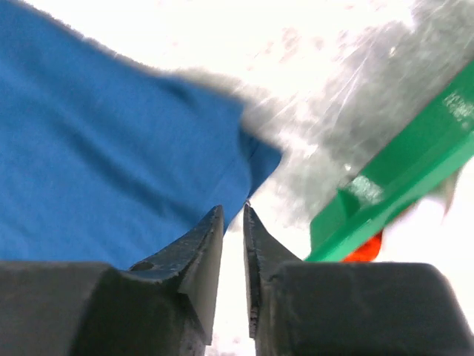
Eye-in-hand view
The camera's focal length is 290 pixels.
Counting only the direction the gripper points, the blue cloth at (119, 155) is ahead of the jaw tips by 2.8 in.
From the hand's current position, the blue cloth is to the left.
